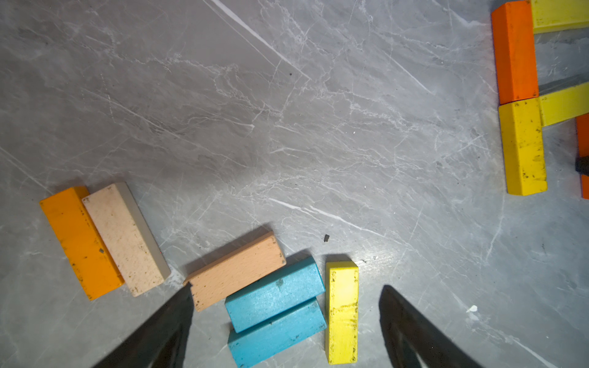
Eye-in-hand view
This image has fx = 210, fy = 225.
gripper pushed 19 cm where it points... still short of the tan block near (111, 206)?

no

gripper pushed 5.2 cm where it points... still short of the orange block near (70, 221)?

yes

gripper pushed 3 cm where it points... still short of the yellow block near (340, 271)?

yes

